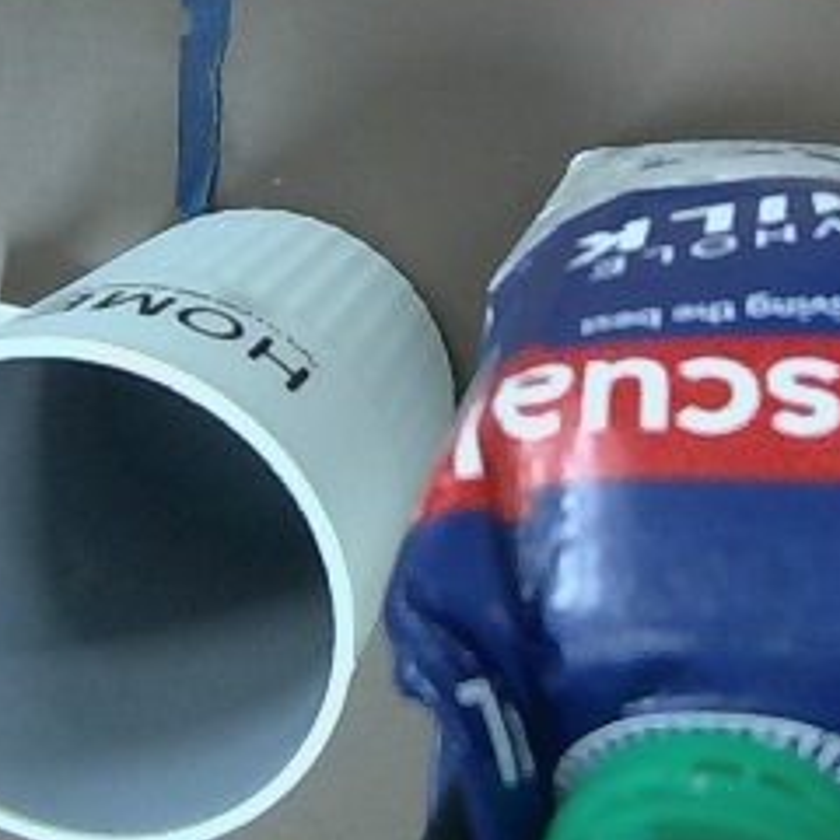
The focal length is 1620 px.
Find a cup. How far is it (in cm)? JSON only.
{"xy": [96, 519], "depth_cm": 31.5}
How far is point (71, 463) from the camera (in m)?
0.313
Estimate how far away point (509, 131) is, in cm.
30.8
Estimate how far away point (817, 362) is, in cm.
13.7
